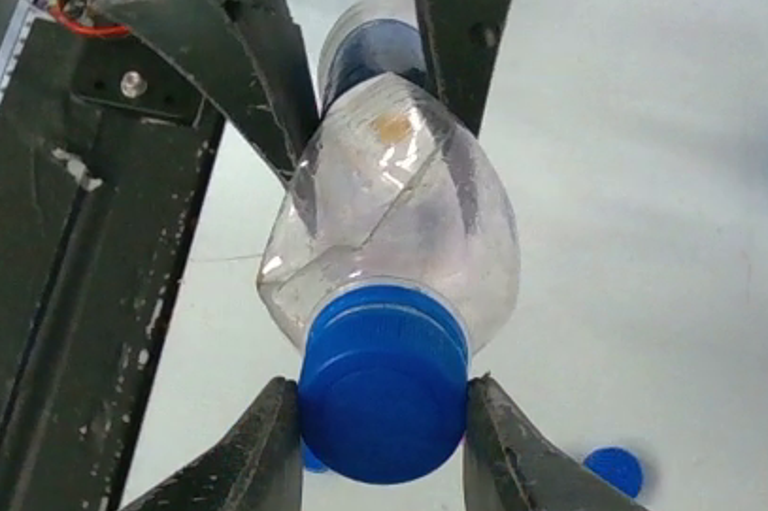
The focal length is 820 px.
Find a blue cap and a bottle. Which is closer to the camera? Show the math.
Blue cap: at (384, 383), depth ≈ 13.2 cm
Bottle: at (389, 270), depth ≈ 16.6 cm
Compare the depths: 13.2 < 16.6
Closer: blue cap
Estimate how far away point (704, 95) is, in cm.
49.3
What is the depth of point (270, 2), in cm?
19.4
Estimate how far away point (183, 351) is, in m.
0.424
